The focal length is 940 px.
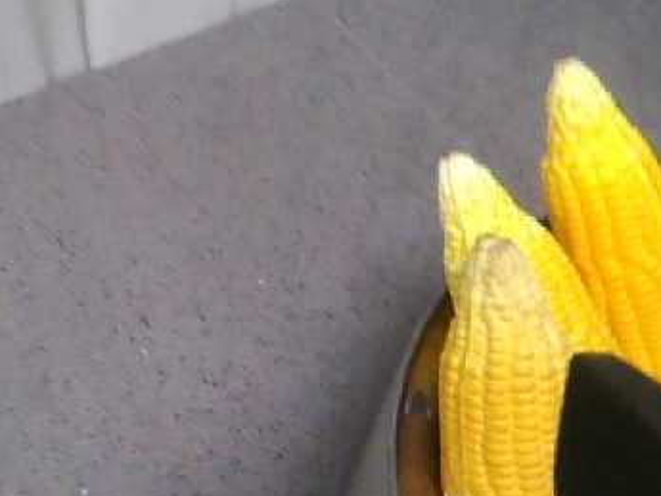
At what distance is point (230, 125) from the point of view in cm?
57.7

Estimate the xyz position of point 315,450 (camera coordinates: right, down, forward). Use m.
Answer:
(-0.008, 0.095, 0.452)

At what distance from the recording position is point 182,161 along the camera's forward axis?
1.823ft

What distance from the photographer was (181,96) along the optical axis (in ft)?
1.933

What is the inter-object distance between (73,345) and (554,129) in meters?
0.268

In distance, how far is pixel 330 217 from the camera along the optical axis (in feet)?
1.767

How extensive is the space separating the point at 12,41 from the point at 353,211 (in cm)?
22.4

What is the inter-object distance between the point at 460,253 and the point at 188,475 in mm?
189

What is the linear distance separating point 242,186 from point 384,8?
0.644 feet

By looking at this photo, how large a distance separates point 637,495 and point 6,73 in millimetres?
523

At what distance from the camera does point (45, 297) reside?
49.0 cm

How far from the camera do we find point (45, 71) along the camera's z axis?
57.7cm

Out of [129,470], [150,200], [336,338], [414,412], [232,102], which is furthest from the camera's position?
[232,102]

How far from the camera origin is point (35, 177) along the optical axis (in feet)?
1.768

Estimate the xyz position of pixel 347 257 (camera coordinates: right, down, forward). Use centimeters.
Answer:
(0.9, 0.5, 52.2)

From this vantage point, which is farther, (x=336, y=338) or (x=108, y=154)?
(x=108, y=154)

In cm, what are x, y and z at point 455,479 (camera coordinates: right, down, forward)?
(3.7, 7.0, 29.8)

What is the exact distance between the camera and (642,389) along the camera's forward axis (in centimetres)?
10.9

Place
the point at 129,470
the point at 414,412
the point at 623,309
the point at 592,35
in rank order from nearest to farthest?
the point at 414,412 → the point at 623,309 → the point at 129,470 → the point at 592,35

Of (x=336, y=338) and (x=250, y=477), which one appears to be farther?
(x=336, y=338)

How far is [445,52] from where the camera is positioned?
0.635 m

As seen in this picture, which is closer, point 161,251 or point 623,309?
point 623,309

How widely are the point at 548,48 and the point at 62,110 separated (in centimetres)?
32.5
